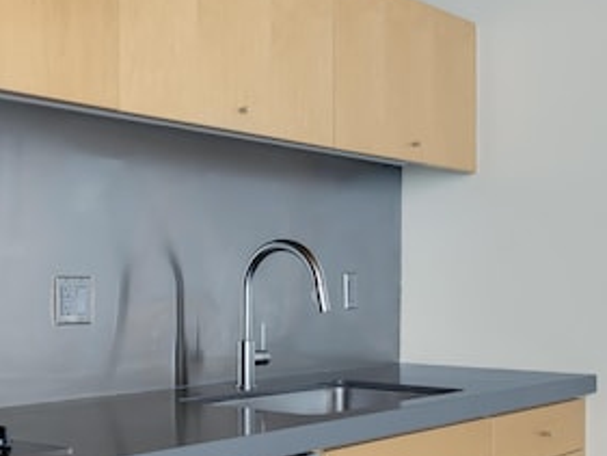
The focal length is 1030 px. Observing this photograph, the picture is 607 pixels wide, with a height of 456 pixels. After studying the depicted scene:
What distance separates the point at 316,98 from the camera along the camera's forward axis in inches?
105

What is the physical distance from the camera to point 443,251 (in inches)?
139

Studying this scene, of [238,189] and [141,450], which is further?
[238,189]

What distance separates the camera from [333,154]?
9.98 ft

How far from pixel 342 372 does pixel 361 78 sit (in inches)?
36.7

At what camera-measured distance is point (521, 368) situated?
11.0 ft

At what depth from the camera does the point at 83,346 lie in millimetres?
2379

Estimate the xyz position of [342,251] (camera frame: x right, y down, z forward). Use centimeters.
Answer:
(12, 8, 334)

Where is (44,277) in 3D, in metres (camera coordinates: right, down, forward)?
(-0.59, 0.11, 2.28)

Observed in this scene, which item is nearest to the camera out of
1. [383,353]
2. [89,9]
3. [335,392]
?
[89,9]

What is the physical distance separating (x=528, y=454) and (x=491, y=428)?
26 cm

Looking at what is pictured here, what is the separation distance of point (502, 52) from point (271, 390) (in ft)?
4.67

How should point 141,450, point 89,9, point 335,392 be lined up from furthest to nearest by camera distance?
point 335,392 > point 89,9 > point 141,450

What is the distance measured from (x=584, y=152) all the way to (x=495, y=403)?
986mm

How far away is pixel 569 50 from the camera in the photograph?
3.33 metres

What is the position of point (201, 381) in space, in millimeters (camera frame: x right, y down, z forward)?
(-274, 415, 2750)

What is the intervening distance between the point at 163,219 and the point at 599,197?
1.40 m

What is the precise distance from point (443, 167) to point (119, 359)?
131 centimetres

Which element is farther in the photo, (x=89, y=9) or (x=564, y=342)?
(x=564, y=342)

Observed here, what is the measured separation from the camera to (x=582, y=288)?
129 inches

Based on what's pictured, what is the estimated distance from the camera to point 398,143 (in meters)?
3.03

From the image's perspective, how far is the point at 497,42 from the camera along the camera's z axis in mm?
3457

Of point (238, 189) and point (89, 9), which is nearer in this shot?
point (89, 9)
